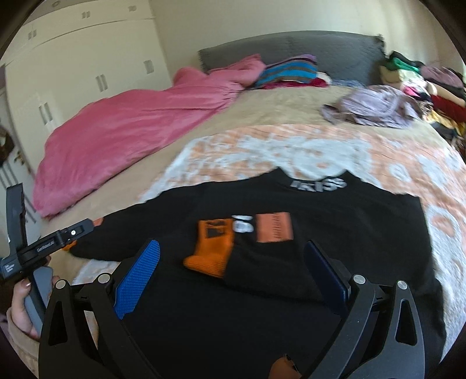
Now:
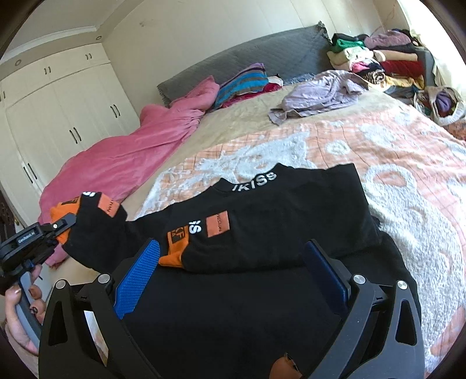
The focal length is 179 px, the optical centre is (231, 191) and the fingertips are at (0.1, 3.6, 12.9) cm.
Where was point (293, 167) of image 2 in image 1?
[360, 180]
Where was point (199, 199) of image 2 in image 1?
[247, 186]
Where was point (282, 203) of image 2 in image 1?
[354, 222]
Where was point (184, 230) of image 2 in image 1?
[225, 224]
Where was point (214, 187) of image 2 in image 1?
[268, 176]
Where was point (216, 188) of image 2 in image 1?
[270, 178]
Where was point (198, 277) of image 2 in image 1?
[242, 297]
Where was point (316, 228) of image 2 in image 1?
[387, 262]
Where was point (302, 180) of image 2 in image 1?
[373, 199]
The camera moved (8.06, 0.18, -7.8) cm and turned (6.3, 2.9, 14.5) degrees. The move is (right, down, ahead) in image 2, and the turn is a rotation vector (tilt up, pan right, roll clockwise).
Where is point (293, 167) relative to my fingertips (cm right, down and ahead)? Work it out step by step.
Same point in image 1: (360, 180)
Lens distortion: too large to triangulate
Depth by eye ≈ 33.6 cm
Right of the camera ≈ 12.1 cm
Down from the camera ≈ -4.6 cm
Offset = (right, down, depth) - fingertips = (12.1, -4.6, 33.6) - (0.1, 3.6, 12.9) = (12.0, -8.2, 20.7) cm
If I closed now, would that point be between the fingertips? no
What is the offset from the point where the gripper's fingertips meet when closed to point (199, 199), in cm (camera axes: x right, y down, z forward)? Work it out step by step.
Same point in image 1: (247, 186)
Lens distortion: small
Without the rotation = (247, 186) rotated by (-6.3, -2.9, -14.5) degrees = (239, 203)
Shift in x = 239 - 199 = 40 px
Pixels from centre = 239 - 231 = 8 px
Depth = (focal length × move right - pixels from centre × move ahead) / shift = (179 × 8.06 - 8 × (-7.8)) / 40 = (1442.74 - (-62.4)) / 40 = 1505.14 / 40 = 37.6 cm
Right of the camera = (x - centre x) × depth / focal length = (199 - 231) × 37.6 / 179 = -6.7 cm
Down from the camera = (y - centre y) × depth / focal length = (199 - 191) × 37.6 / 179 = 1.7 cm
Offset = (right, down, depth) - fingertips = (-6.7, 1.7, 37.6) - (0.1, 3.6, 12.9) = (-6.8, -1.9, 24.7) cm
If I closed now, would that point be between the fingertips? no
